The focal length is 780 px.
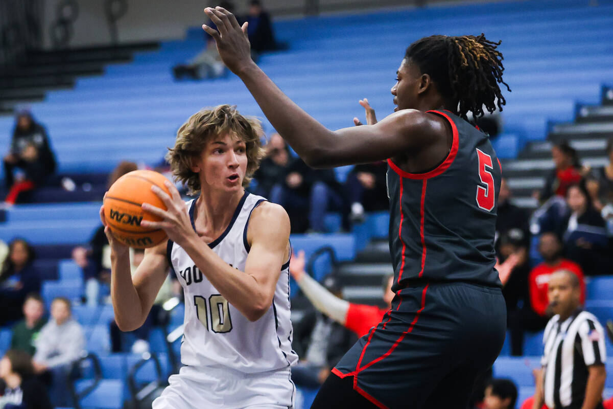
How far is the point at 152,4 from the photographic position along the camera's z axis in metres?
17.1

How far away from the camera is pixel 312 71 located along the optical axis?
13.2 m

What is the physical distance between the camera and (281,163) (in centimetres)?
917

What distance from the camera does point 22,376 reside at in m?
7.42

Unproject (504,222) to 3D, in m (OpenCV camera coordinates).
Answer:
(1.91, 0.17, 7.52)

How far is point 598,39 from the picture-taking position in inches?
466

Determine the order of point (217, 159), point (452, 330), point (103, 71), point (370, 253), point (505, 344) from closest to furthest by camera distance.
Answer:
1. point (452, 330)
2. point (217, 159)
3. point (505, 344)
4. point (370, 253)
5. point (103, 71)

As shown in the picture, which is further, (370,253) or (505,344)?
(370,253)

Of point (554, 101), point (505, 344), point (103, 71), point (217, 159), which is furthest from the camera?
point (103, 71)

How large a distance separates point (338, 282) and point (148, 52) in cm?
989

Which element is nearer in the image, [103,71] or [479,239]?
[479,239]

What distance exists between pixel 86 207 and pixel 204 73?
3.86 meters

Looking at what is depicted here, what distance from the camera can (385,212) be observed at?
353 inches

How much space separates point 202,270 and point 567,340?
11.0ft

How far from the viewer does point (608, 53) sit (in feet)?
37.2

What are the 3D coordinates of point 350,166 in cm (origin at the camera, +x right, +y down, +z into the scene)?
(57, -48, 1005)

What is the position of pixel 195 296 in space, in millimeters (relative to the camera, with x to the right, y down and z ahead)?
(-458, 378, 3225)

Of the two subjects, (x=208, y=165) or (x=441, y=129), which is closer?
(x=441, y=129)

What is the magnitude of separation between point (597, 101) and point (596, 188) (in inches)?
121

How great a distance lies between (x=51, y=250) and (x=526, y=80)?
7015mm

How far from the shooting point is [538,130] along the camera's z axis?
9883mm

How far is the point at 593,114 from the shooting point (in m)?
10.2

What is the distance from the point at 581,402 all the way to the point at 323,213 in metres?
4.01
